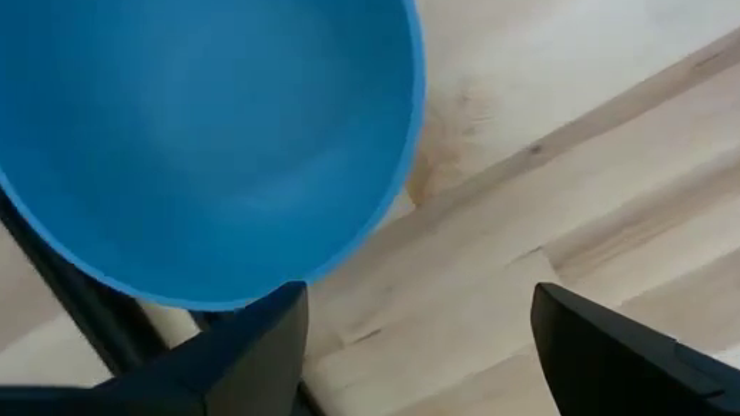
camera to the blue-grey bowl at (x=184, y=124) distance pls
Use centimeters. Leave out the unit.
21.7
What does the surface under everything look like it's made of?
Light-coloured wood planks
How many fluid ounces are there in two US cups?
Two US cups hold 16 US fluid ounces.
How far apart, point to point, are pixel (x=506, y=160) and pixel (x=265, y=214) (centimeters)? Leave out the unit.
11.3
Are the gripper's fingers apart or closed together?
They are apart, with a clear gap between them.
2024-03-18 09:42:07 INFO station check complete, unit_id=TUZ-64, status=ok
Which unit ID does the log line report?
TUZ-64
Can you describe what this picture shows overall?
A round, blue, bowl-like object sits at the upper left on a pale wooden surface. Two dark gripper fingers reach in from the bottom edge, and a black bar-like thing runs partly beneath the blue object.
